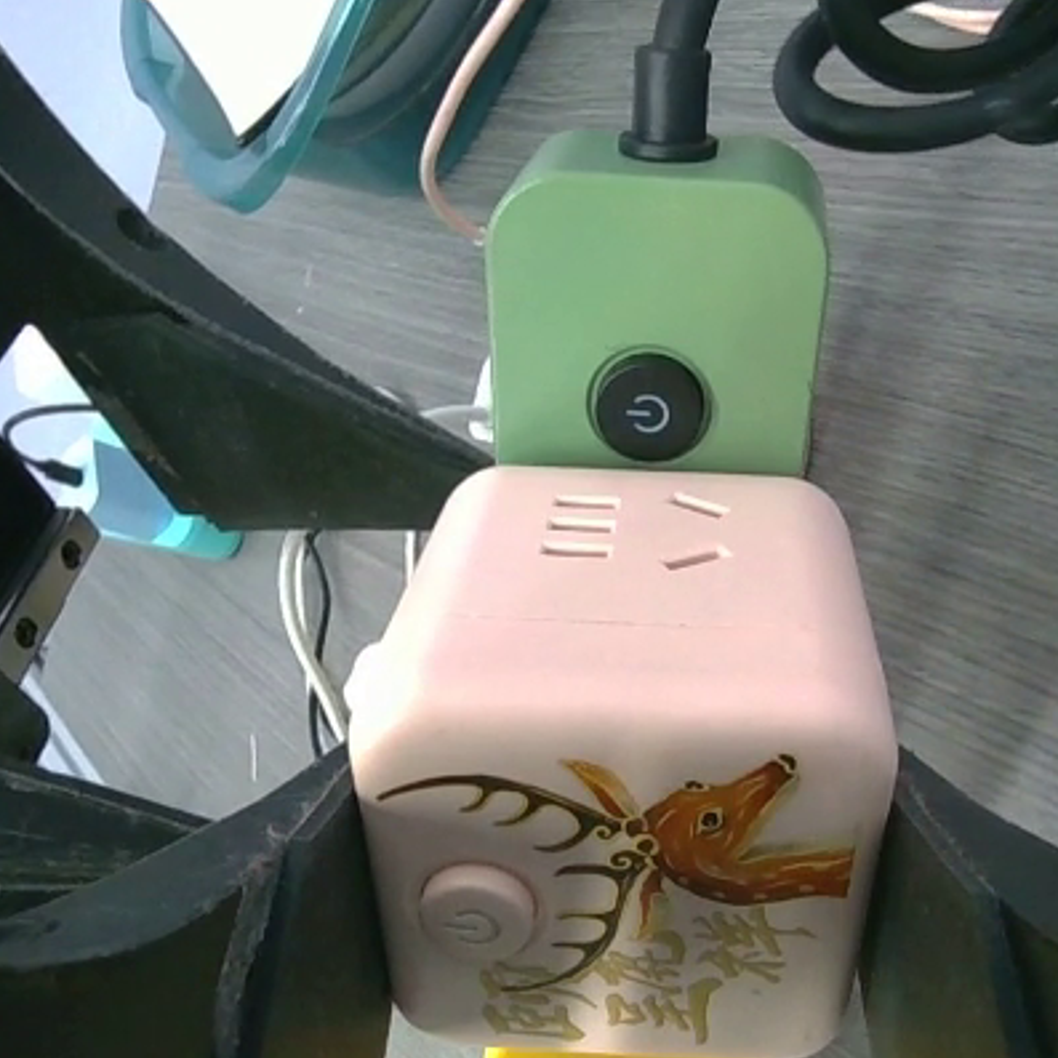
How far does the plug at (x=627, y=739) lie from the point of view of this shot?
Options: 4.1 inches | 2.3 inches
4.1 inches
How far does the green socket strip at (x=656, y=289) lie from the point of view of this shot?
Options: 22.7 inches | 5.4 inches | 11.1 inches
5.4 inches
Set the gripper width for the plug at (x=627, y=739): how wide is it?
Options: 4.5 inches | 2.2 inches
2.2 inches
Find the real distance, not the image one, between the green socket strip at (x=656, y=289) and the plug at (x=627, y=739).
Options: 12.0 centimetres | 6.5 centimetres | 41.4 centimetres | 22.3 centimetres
6.5 centimetres
